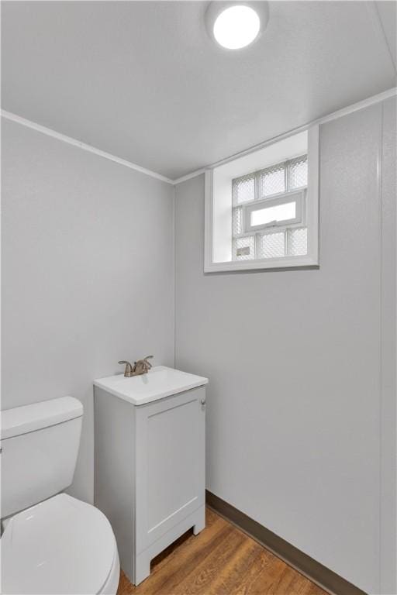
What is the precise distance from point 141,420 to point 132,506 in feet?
1.35

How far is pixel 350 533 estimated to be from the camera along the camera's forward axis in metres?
1.31

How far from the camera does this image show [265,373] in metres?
1.63

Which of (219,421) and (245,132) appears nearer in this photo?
(245,132)

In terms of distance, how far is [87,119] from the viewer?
1.44 m

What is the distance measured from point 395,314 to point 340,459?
0.71 metres

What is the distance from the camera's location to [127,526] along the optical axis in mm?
1440

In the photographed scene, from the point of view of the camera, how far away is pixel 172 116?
1.42 meters

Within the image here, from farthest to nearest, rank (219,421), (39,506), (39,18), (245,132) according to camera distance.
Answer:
(219,421) > (245,132) > (39,506) > (39,18)

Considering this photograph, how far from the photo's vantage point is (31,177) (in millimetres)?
1473

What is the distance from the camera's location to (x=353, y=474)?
1312 mm

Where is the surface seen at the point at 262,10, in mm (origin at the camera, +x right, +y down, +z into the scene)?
(190, -855, 873)

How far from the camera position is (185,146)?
1.69 metres

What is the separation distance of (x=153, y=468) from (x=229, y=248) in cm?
139

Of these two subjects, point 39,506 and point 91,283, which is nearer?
point 39,506

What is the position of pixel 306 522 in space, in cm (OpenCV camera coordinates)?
(54, 112, 146)

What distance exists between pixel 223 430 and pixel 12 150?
1.92m

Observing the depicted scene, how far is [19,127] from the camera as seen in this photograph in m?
1.43

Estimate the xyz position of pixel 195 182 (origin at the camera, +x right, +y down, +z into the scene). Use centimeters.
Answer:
(-2, -80, 203)

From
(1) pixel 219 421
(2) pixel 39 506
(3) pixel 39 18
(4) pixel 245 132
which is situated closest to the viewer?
(3) pixel 39 18

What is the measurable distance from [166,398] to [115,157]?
146 cm

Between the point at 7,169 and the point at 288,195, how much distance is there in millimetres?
1475
